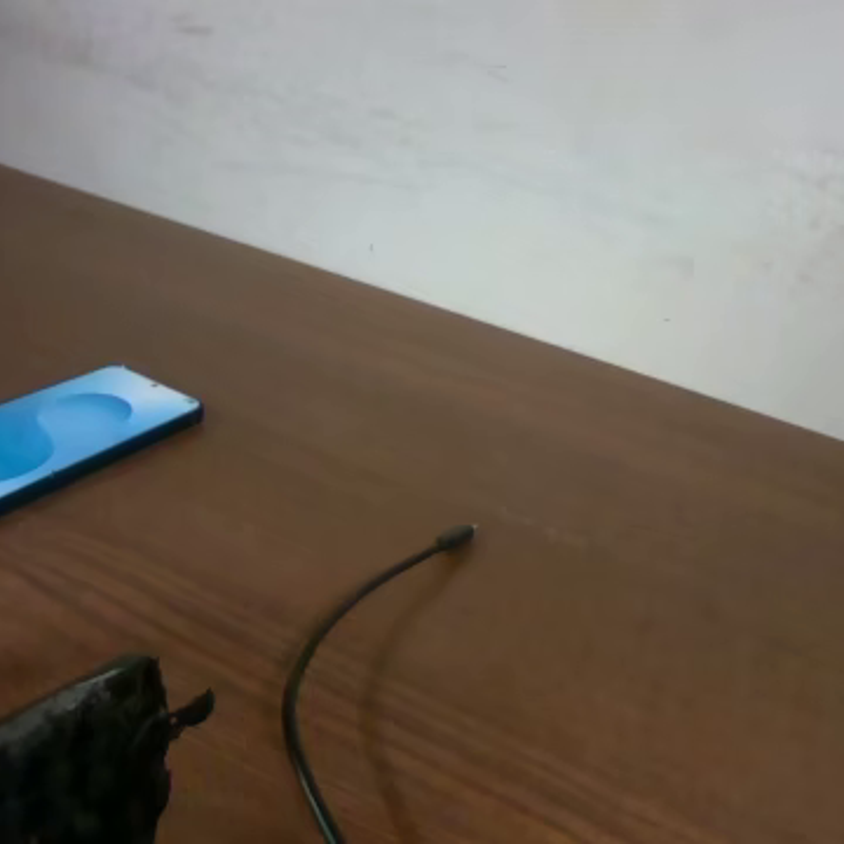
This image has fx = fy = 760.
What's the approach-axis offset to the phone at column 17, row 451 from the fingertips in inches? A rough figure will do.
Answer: 10 in
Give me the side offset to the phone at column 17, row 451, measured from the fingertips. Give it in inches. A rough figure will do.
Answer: left: 10 in
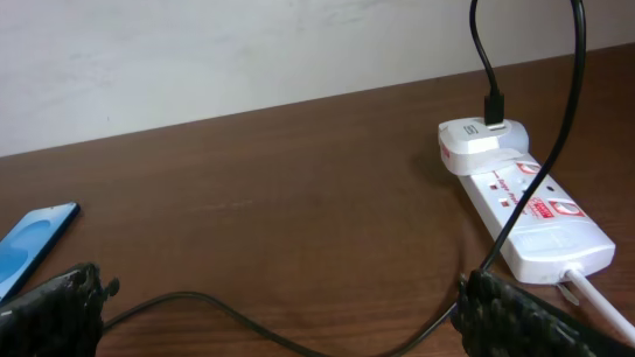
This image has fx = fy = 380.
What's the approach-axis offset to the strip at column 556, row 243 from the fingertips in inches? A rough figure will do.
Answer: 5 in
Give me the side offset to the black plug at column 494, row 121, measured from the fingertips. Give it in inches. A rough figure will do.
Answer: right: 7 in
